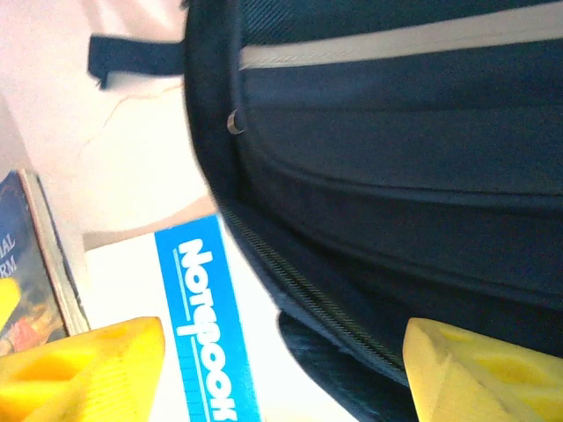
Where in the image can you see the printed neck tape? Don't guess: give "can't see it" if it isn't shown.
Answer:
can't see it
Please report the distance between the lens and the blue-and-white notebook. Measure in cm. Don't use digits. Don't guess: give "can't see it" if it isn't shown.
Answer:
Twenty-four centimetres.
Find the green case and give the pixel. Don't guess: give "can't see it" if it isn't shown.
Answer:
can't see it
